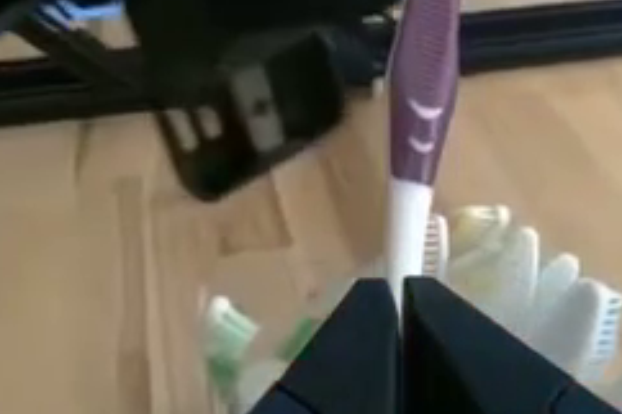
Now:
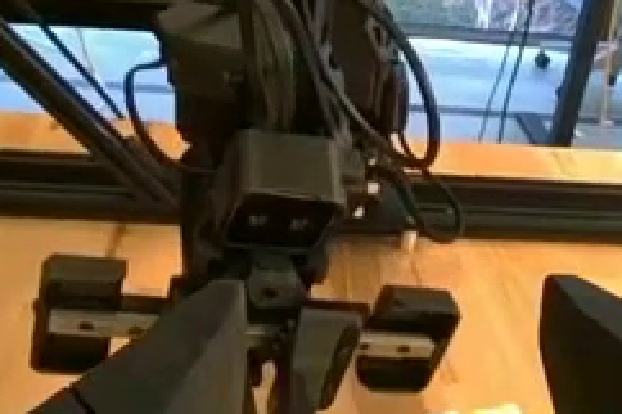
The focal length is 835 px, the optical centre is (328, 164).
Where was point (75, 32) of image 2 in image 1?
out of view
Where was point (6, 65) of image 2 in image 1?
out of view
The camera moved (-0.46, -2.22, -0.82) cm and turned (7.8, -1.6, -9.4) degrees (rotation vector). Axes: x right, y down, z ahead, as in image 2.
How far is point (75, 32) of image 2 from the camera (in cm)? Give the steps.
Same point in image 1: out of view, so can't triangulate
Estimated depth ≈ 95.5 cm
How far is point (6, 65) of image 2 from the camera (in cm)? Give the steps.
Same point in image 1: out of view, so can't triangulate
Estimated depth ≈ 55.9 cm
